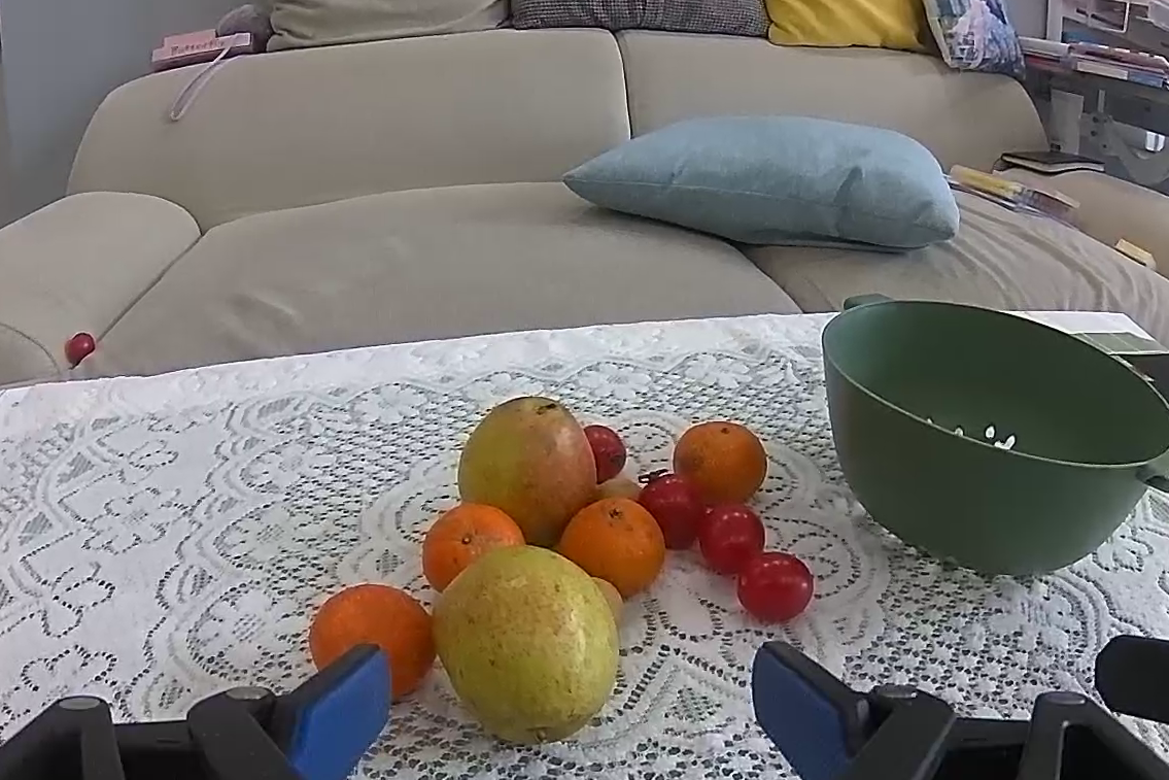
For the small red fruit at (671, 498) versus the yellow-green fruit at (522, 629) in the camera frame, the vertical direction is up.
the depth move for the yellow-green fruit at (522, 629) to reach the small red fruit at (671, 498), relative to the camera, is farther
